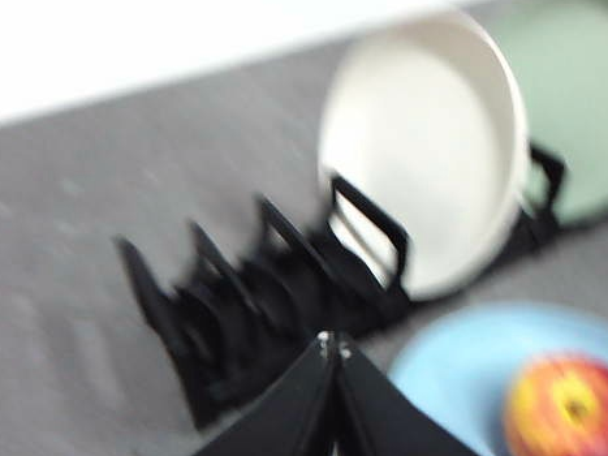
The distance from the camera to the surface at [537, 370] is 12.8 in.
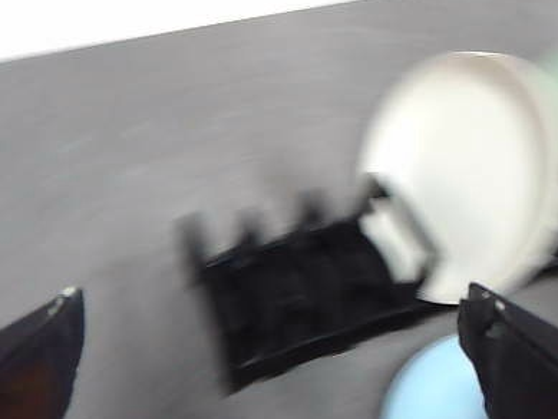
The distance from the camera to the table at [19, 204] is 25.2 in.
